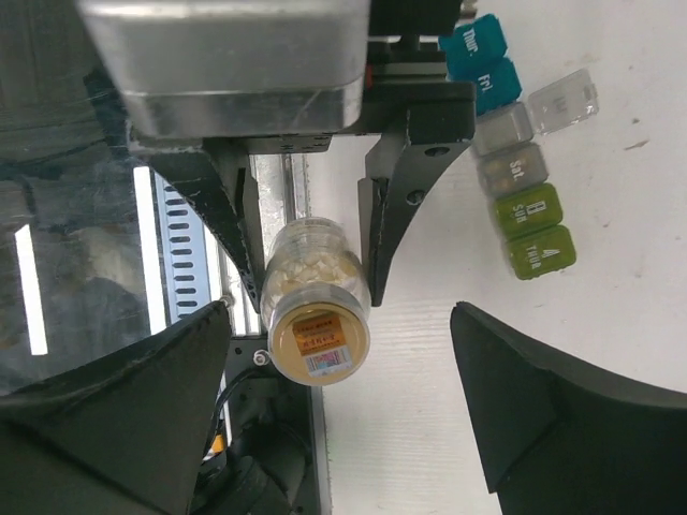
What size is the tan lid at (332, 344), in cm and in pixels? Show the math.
True span: about 3.8 cm
Edge pixels: (269, 344), (368, 344)
Span in pixels = 368 - 269 = 99 px
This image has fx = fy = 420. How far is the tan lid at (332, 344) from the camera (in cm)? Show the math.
Depth = focal length * true span / span in pixels = 420 * 3.8 / 99 = 16.1 cm
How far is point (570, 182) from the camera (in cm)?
29.2
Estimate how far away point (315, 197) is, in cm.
32.2
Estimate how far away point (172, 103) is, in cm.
6.8
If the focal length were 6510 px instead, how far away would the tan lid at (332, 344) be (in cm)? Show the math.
Depth = focal length * true span / span in pixels = 6510 * 3.8 / 99 = 249.9 cm
